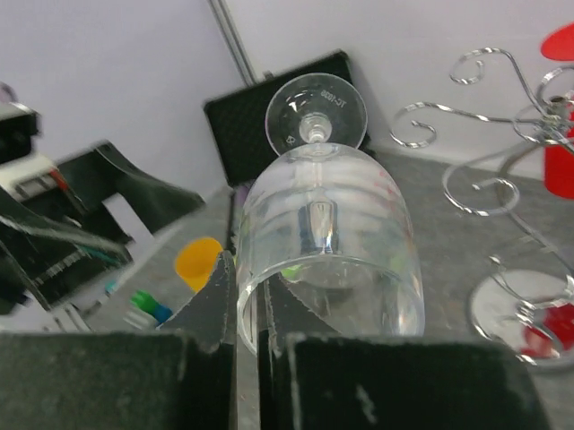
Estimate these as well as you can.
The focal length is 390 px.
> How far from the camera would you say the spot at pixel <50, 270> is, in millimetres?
Around 265 mm.
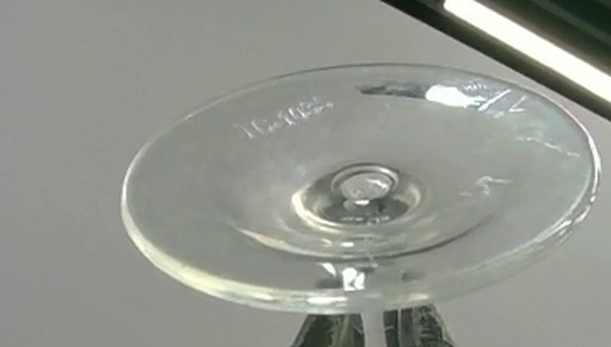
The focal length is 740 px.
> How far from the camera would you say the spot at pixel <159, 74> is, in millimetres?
Around 719 mm.
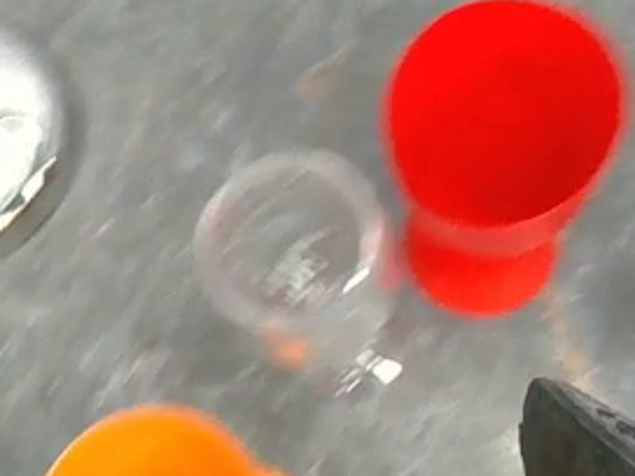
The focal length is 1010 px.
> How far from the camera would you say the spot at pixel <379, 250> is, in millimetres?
Around 333 mm.
